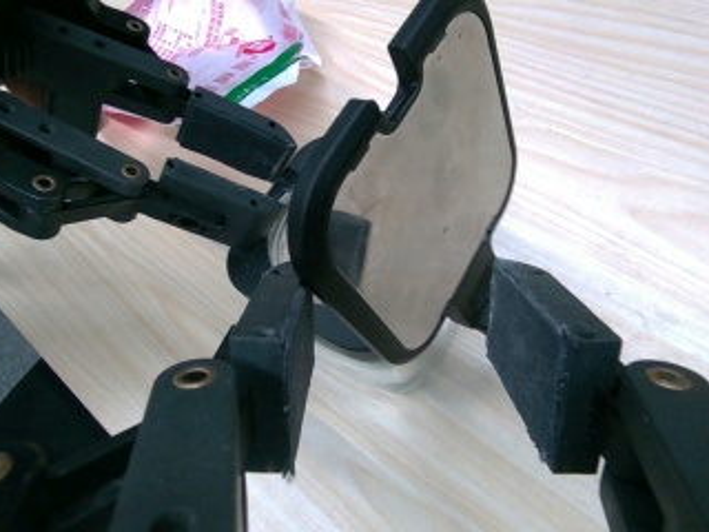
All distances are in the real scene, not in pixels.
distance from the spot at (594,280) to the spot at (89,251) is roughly 0.291 meters
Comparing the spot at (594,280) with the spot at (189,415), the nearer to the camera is the spot at (189,415).
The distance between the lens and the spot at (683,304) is 0.211 meters.
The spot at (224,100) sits 0.171 meters from the camera.
